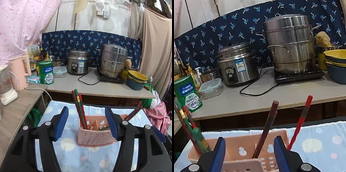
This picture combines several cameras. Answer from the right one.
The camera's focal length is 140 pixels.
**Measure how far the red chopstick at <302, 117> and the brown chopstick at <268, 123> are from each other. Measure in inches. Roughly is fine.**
My estimate is 3 inches.

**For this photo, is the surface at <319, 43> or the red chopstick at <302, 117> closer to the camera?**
The red chopstick at <302, 117> is nearer.

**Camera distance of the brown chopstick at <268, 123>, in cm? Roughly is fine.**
Its depth is about 18 centimetres.

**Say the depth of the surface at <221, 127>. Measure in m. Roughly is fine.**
0.68 metres from the camera.

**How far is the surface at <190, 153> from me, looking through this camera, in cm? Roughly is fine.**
Roughly 22 centimetres.

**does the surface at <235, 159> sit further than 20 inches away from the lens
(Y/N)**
N.

